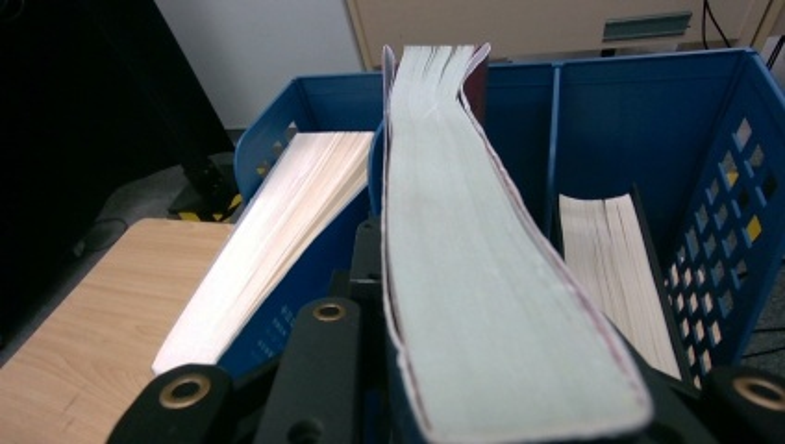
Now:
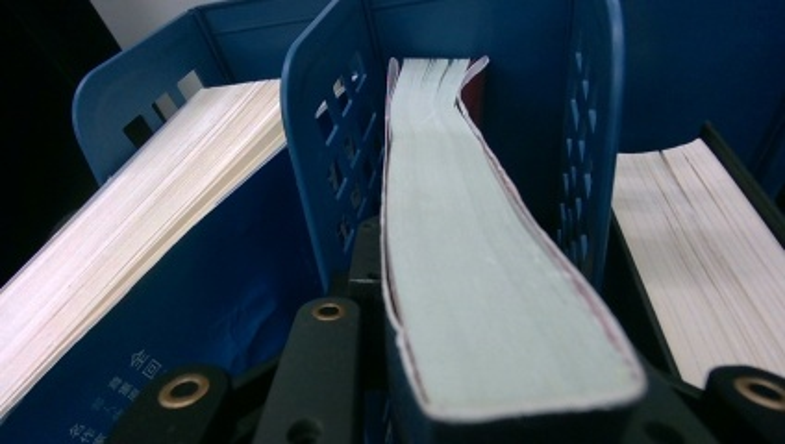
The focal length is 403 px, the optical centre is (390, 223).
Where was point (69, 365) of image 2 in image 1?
[261, 309]
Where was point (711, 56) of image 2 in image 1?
[644, 138]
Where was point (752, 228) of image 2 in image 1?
[640, 257]
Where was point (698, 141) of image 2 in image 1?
[627, 195]
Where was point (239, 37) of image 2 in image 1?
[324, 98]
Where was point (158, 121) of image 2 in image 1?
[274, 159]
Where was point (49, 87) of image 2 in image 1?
[110, 72]
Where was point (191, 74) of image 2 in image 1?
[292, 124]
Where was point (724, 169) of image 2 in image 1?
[637, 217]
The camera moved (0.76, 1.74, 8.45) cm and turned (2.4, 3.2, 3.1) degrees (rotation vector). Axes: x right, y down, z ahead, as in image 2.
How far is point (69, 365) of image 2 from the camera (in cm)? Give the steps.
In image 1: (261, 309)
Lens distortion: small
Corrected for the turn = (261, 309) rotated by (-2.4, -3.2, -3.1) degrees = (240, 336)
Parallax in x = 240 − 69 = 171 px
Pixels from centre = 240 − 390 = -150 px
Depth = (focal length × move right − pixels from centre × move ahead) / parallax = (403 × 0.76 − (-150) × 8.45) / 171 = (306.28 − (-1267.5)) / 171 = 1573.78 / 171 = 9.2 cm
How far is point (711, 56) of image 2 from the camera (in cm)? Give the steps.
In image 1: (644, 138)
Lens distortion: small
Corrected for the turn = (644, 138) rotated by (-2.4, -3.2, -3.1) degrees = (607, 145)
Parallax in x = 607 − 711 = -104 px
Pixels from centre = 607 − 390 = 217 px
Depth = (focal length × move right − pixels from centre × move ahead) / parallax = (403 × 0.76 − 217 × 8.45) / (-104) = (306.28 − 1833.65) / (-104) = -1527.37 / (-104) = 14.7 cm
